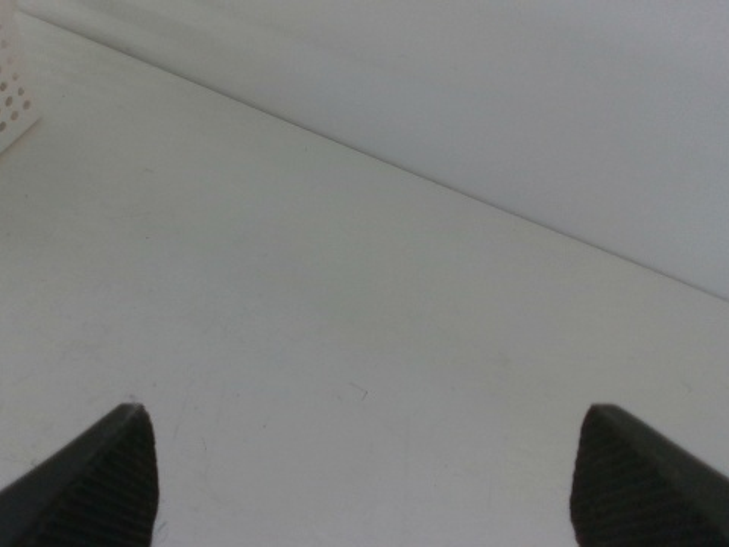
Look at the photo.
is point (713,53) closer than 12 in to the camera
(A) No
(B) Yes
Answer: A
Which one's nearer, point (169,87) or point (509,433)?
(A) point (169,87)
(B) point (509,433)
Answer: B
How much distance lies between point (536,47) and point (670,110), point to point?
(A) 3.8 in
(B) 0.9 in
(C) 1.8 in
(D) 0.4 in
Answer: A
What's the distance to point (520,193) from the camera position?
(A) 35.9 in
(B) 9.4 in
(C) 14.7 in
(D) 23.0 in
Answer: D
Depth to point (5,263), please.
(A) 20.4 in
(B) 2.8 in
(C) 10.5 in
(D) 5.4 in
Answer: A
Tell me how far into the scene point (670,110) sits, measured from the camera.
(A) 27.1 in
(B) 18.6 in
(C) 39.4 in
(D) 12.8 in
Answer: B
